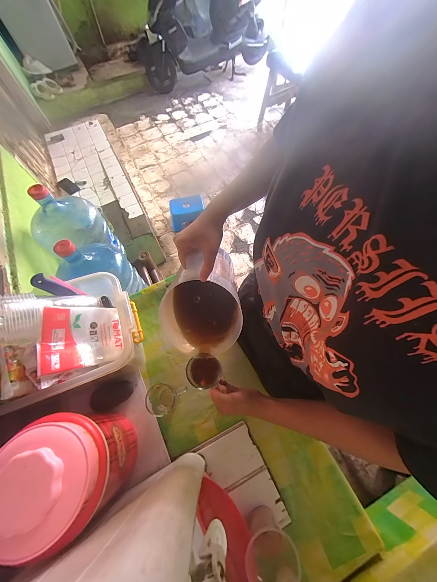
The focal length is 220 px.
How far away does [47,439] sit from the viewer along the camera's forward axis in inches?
13.10

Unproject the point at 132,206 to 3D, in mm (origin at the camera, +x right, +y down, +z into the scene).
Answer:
(-532, -522, 1336)

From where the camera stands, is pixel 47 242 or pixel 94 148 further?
pixel 94 148

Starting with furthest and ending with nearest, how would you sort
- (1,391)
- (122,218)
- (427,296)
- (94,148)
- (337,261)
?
(94,148) → (122,218) → (1,391) → (337,261) → (427,296)

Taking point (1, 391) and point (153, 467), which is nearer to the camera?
point (1, 391)

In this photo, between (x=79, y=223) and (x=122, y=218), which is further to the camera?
(x=122, y=218)

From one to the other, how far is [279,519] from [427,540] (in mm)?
299

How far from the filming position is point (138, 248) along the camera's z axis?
50.95 inches

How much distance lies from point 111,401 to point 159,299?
308mm

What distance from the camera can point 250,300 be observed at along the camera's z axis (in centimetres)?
43.4

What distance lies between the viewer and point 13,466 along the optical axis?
30.3 cm

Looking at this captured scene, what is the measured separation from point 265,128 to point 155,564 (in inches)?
108.07

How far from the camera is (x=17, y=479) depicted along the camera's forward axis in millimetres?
295

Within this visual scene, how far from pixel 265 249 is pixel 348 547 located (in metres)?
0.648

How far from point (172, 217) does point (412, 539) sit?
1.728m

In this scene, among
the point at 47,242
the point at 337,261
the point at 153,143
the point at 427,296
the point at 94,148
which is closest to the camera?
the point at 427,296

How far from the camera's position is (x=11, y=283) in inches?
28.01

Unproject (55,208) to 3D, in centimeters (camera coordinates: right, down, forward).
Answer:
(-62.1, -31.4, 82.0)

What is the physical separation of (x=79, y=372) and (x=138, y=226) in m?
1.023

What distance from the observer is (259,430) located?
1.782ft

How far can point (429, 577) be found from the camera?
41.8 centimetres

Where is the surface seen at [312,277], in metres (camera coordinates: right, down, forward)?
(0.092, -0.013, 0.211)

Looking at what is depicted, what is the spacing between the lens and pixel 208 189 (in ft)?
6.084
